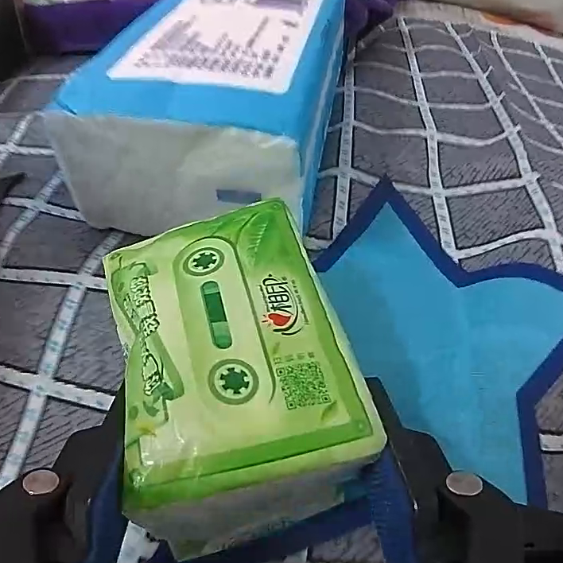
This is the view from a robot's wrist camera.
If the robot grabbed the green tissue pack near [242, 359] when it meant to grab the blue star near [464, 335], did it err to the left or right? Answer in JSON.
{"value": "left"}
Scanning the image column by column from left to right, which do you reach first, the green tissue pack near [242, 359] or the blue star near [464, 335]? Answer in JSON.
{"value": "the green tissue pack"}
